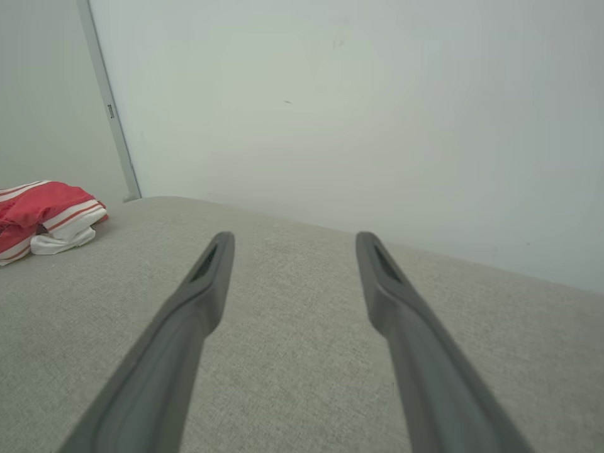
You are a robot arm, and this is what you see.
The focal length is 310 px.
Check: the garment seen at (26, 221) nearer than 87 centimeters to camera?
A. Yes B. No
A.
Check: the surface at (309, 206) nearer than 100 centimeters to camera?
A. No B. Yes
B.
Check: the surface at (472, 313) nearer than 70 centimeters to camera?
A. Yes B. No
A.
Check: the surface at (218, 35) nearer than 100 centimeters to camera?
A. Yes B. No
A.
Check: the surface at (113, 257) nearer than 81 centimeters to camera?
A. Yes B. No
A.
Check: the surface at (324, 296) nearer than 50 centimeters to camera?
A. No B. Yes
B.
